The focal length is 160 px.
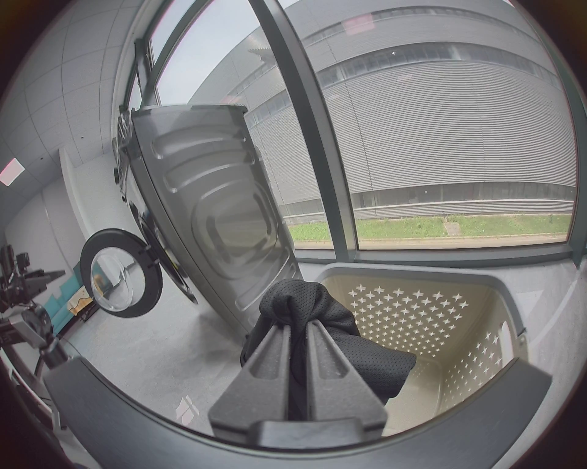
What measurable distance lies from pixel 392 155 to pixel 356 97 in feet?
0.856

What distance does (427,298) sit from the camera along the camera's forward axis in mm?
239

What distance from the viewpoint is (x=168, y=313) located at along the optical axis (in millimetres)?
901

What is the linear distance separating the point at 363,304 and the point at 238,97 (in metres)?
1.065

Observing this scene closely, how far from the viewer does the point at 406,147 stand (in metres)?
0.471

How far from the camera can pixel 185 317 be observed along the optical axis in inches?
32.30

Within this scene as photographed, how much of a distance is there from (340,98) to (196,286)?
78.8 cm

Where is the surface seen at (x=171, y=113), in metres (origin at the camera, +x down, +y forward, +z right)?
(-0.292, 0.262, -0.296)

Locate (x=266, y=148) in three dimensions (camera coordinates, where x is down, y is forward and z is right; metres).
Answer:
(-0.447, 0.760, -0.144)

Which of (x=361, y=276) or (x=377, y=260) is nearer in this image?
(x=361, y=276)

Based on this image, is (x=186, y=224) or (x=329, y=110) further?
(x=329, y=110)

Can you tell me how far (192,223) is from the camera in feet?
1.084

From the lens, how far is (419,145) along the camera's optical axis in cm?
44.3

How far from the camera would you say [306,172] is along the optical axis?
72.4 centimetres

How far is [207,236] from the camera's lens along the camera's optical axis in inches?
14.22

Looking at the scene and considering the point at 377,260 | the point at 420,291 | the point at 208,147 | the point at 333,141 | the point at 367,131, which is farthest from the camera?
the point at 377,260

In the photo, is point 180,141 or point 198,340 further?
point 198,340

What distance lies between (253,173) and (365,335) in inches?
23.89

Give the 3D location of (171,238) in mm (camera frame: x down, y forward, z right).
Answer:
(10, 292, -263)

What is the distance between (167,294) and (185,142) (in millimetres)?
1429

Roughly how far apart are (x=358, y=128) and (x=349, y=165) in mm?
160

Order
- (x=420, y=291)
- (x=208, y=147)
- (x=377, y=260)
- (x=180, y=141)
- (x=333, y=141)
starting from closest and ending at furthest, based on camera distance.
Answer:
(x=420, y=291), (x=180, y=141), (x=208, y=147), (x=333, y=141), (x=377, y=260)

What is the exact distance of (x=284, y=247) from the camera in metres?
0.616
